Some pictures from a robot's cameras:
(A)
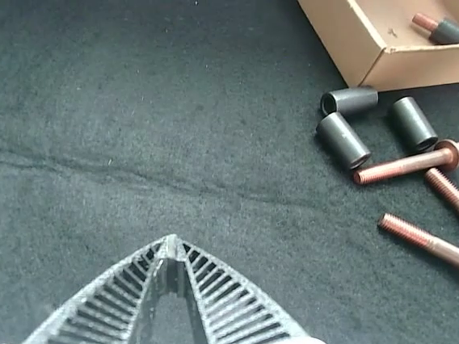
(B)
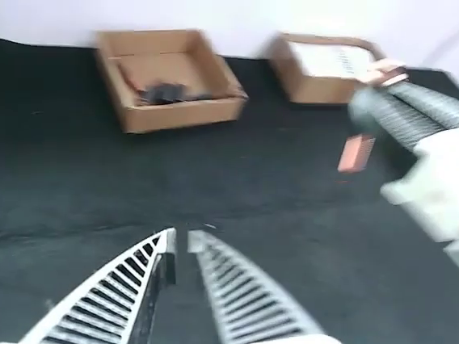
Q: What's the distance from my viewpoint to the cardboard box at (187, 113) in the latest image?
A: I'd estimate 44.2 centimetres.
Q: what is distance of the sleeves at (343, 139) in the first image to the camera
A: The camera is 21.4 centimetres from the sleeves at (343, 139) in the first image.
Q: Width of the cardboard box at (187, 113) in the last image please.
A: It measures about 15.9 centimetres.
